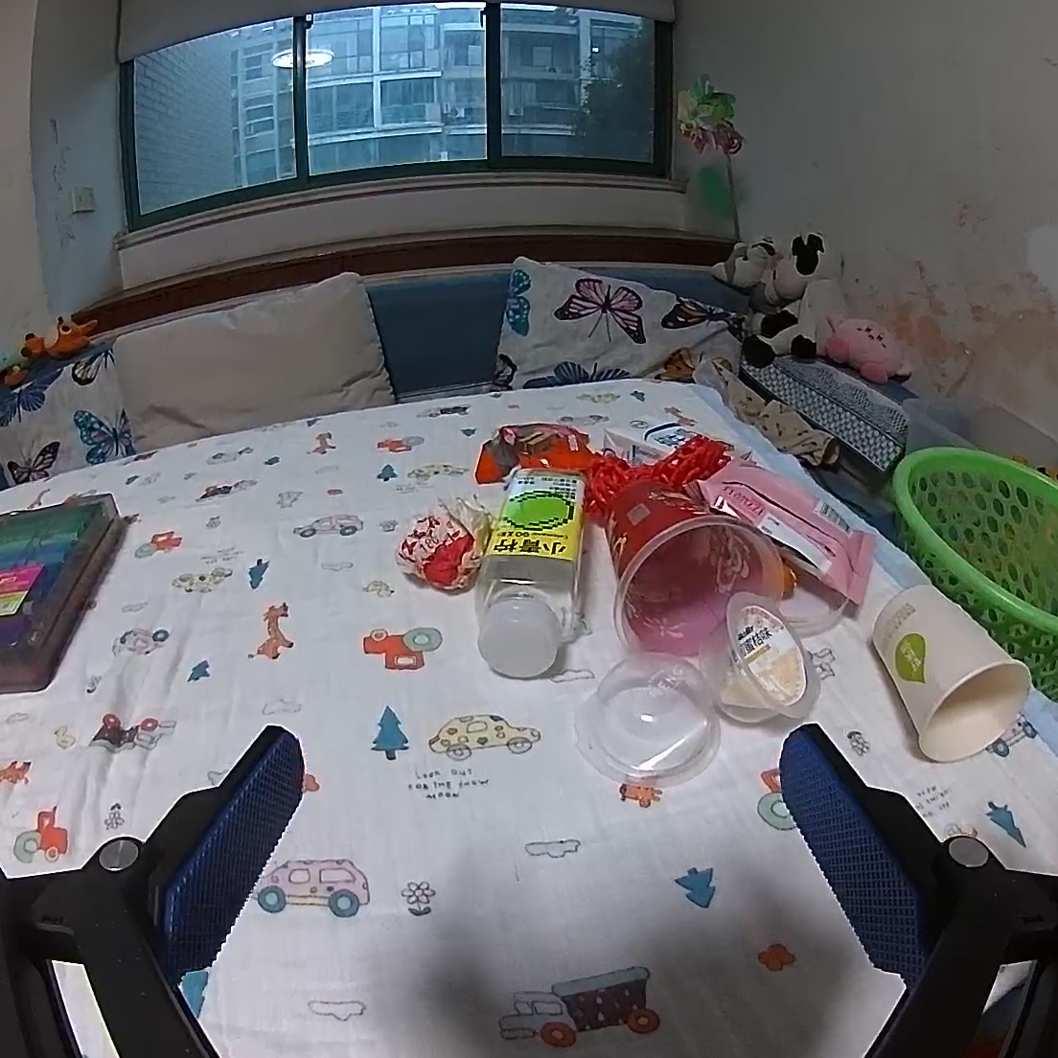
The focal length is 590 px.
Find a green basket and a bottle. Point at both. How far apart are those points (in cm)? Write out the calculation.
Green basket: at (1008, 541), depth ≈ 46.8 cm
Bottle: at (529, 572), depth ≈ 32.5 cm
Gap in the image plane ≈ 49.5 cm
Depth gap = 46.8 − 32.5 = 14.3 cm
Distance = √(gap in the image plane² + depth gap²) = √(49.5² + 14.3²) = 51.5 cm
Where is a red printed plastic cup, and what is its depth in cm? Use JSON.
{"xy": [678, 555], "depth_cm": 37.5}
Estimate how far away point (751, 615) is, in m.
0.285
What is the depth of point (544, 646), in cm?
29.3
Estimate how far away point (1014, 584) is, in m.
0.472
